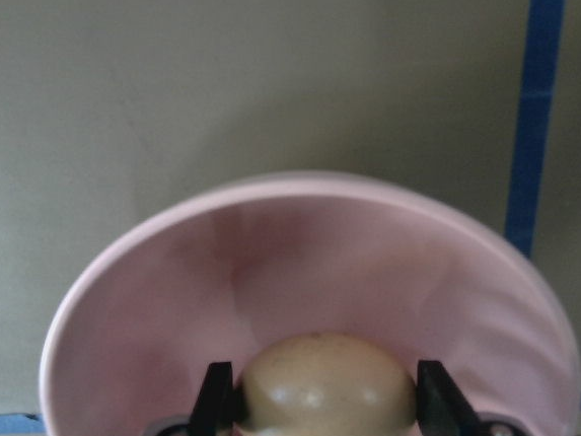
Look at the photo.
What's the distance from my viewpoint to the spot at pixel (510, 361) in m? Number only.
=> 0.101
What's the distance from my viewpoint to the spot at pixel (380, 408) in m? Number only.
=> 0.135
What's the distance from my viewpoint to the spot at pixel (483, 398) in m? Number only.
=> 0.143
What's the distance from my viewpoint to the spot at pixel (47, 293) in m? Number only.
=> 0.169
